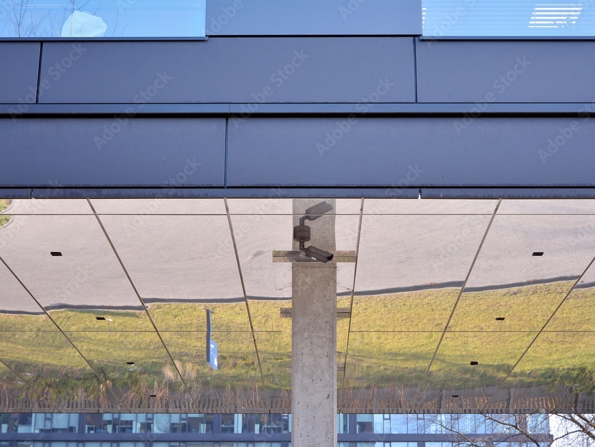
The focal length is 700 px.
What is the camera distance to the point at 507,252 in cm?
851

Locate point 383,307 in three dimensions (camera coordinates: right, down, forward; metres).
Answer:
(1.22, 1.19, 9.90)

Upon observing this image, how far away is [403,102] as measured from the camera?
724 cm

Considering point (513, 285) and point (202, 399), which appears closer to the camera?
point (513, 285)

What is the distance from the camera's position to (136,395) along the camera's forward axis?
44.4 feet

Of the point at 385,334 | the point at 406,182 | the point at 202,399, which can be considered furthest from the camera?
the point at 202,399

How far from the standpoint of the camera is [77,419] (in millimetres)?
45672

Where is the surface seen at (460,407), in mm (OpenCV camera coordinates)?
(3310, 3716, 14058)

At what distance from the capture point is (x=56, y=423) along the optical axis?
4500 centimetres

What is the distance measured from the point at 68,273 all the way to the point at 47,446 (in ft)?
133

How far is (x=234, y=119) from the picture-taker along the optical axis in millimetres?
7214

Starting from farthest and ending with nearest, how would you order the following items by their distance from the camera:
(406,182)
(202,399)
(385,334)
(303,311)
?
(202,399) > (385,334) > (303,311) > (406,182)

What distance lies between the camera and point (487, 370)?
40.1ft

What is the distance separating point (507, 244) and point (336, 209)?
2297mm

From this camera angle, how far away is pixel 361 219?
7.72 meters

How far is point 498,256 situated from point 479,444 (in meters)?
14.8

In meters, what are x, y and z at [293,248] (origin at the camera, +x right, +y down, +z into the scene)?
(-0.05, 0.29, 8.24)

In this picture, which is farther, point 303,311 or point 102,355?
point 102,355

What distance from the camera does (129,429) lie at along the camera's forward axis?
4471cm

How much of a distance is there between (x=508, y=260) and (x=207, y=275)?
3829 mm

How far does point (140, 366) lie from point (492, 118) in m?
7.71

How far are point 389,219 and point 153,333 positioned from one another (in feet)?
15.4

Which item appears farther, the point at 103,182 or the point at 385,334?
the point at 385,334
